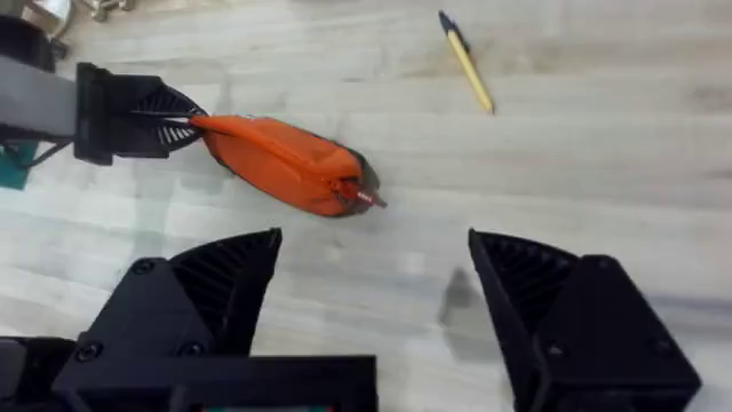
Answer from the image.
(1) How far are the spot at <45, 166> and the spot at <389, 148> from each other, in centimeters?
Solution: 64.0 centimeters
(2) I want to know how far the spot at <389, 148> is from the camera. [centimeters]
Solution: 49.2 centimeters
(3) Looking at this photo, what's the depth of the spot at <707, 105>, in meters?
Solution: 0.382 meters
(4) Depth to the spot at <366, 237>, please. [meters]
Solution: 0.477 meters
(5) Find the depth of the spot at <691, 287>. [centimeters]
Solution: 35.5 centimeters
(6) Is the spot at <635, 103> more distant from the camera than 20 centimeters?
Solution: yes
